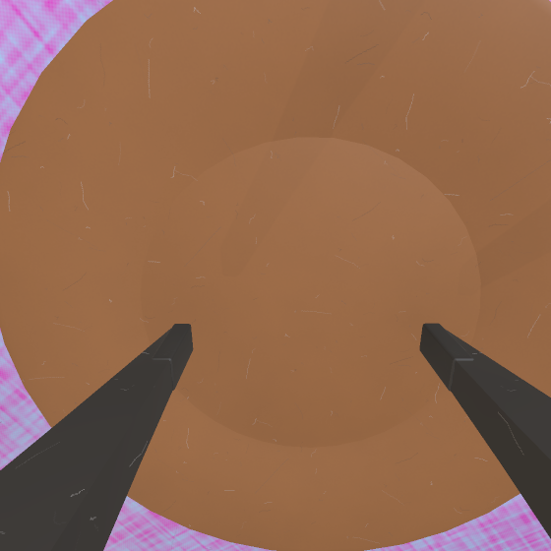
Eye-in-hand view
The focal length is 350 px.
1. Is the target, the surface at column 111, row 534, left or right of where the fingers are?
left
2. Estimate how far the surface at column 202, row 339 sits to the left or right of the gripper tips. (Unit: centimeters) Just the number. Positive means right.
-4.7
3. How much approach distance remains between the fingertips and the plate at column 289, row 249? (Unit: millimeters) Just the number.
12
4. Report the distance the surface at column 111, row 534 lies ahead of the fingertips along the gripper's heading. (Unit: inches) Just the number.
1.0
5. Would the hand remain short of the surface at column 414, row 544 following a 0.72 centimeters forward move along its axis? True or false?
True
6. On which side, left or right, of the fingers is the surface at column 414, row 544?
right
